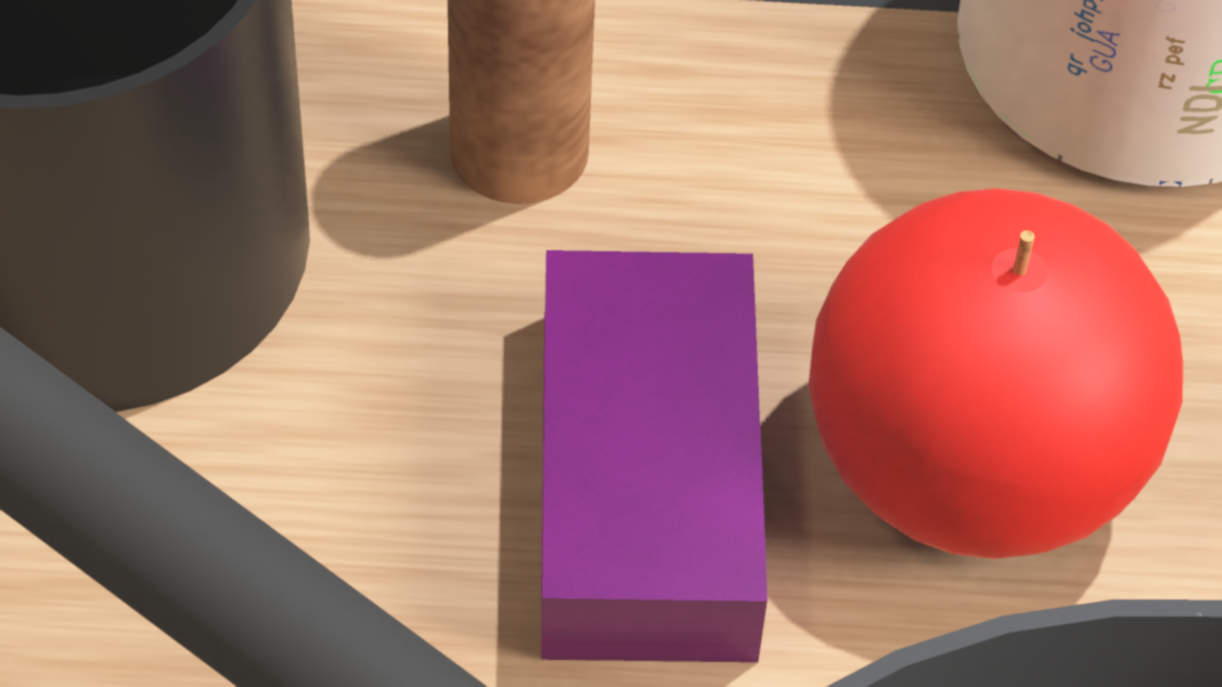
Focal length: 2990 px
From the viewpoint of this photo, the block located at (651, 459) is 57 cm away.
Measured from the camera, point (19, 563) is 58 cm away.
Measured from the camera, point (33, 247) is 56 cm away.
